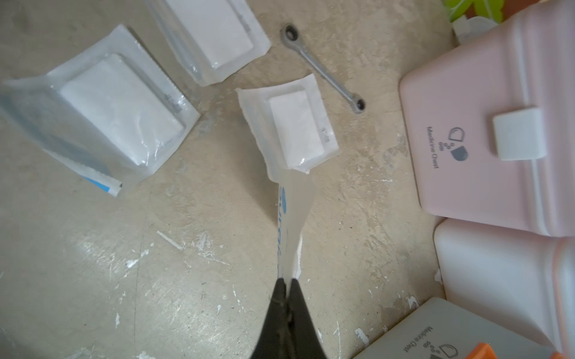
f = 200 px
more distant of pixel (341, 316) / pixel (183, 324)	Pixel (341, 316)
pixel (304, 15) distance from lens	0.245 m
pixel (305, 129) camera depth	0.236 m
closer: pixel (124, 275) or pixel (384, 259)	Pixel (124, 275)
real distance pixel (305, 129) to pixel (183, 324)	0.224 m
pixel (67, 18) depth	0.160 m
